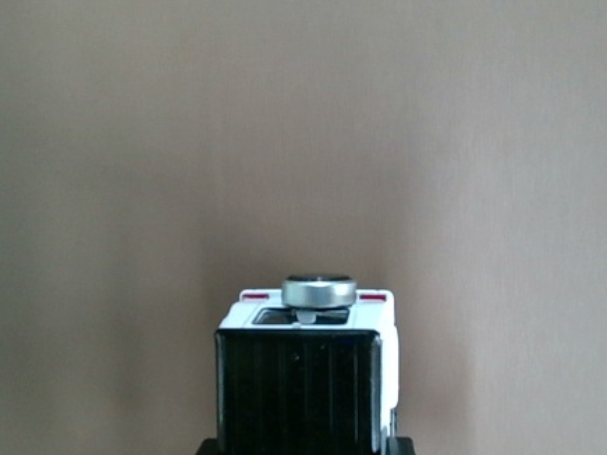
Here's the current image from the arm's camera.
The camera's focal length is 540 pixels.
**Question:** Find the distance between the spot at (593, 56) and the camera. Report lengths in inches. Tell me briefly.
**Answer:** The estimated depth of the spot at (593, 56) from the camera is 6.7 in.

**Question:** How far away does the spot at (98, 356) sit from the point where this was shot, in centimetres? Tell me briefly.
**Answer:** The camera sees the spot at (98, 356) at a depth of 19.5 cm.

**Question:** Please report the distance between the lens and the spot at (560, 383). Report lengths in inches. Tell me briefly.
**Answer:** The camera sees the spot at (560, 383) at a depth of 6.7 in.

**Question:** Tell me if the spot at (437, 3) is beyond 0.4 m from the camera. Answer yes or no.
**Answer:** no

